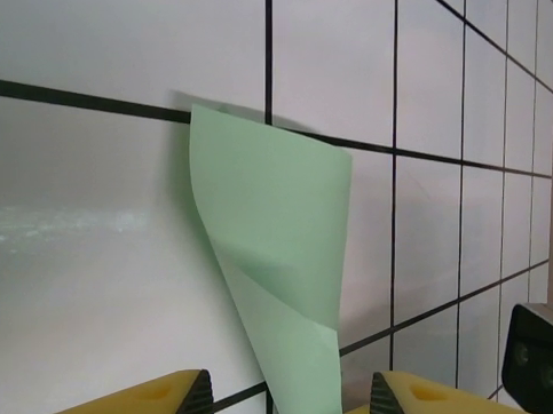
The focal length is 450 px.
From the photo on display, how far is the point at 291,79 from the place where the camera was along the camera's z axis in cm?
18.5

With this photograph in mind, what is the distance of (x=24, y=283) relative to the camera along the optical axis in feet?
0.369

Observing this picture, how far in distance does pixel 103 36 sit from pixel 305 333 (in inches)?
4.85

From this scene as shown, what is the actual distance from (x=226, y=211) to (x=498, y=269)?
322mm

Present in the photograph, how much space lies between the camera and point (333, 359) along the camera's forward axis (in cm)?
18.0

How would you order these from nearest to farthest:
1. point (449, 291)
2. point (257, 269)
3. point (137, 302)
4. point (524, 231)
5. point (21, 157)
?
1. point (21, 157)
2. point (137, 302)
3. point (257, 269)
4. point (449, 291)
5. point (524, 231)

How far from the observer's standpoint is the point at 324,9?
0.201m

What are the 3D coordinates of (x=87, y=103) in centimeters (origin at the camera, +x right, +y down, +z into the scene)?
(-5.1, -2.8, 12.4)

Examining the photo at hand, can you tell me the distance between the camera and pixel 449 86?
0.304 metres

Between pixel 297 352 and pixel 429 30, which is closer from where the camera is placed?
pixel 297 352

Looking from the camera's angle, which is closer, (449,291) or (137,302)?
(137,302)

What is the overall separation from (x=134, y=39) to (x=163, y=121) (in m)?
0.025

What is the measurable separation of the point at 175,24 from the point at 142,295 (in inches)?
3.35

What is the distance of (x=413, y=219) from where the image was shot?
268mm

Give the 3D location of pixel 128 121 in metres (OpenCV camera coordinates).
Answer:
(-0.043, -0.025, 0.133)

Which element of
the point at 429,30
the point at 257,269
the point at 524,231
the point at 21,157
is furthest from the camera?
the point at 524,231

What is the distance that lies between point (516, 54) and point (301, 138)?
1.098 ft

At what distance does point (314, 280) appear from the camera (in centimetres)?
19.5

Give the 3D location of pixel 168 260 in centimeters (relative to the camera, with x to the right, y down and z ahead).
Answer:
(-3.4, 1.7, 14.4)

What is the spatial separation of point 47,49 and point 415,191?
20.9 cm

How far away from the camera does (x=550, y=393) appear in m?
0.168

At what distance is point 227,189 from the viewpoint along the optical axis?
0.519 ft

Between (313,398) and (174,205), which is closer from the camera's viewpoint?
(174,205)
